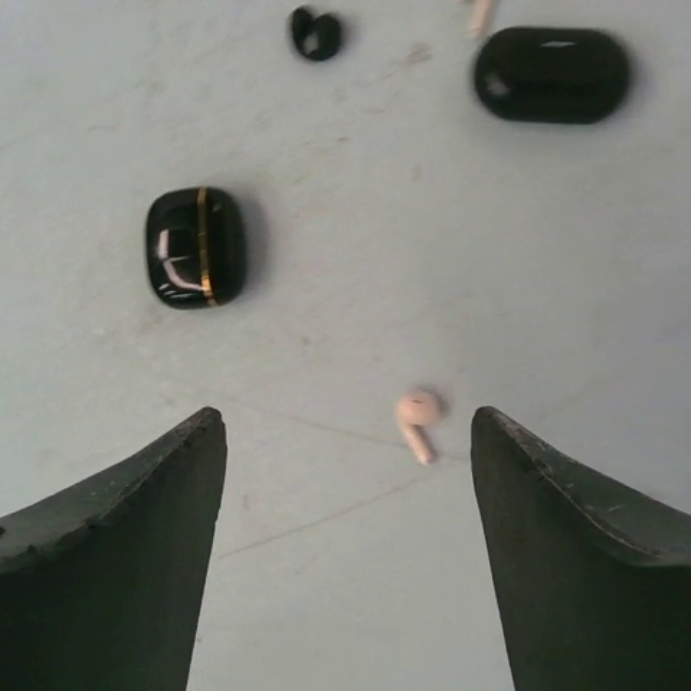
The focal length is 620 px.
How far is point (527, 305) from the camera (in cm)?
26.8
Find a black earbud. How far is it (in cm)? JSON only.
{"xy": [314, 29], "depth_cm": 28.3}
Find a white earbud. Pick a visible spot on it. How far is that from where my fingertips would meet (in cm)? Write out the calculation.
Where the fingertips would meet: pixel (344, 421), depth ≈ 14.9 cm
White earbud: pixel (416, 413), depth ≈ 26.0 cm
Forward = object depth − fingertip depth = 26.0 − 14.9 = 11.1 cm
Right of the fingertips ≈ 3.0 cm
Down from the fingertips ≈ 1.0 cm
Distance = √(forward² + right² + down²) = √(11.1² + 3.0² + 1.0²) = 11.5 cm
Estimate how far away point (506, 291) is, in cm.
26.9
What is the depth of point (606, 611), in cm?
7.0
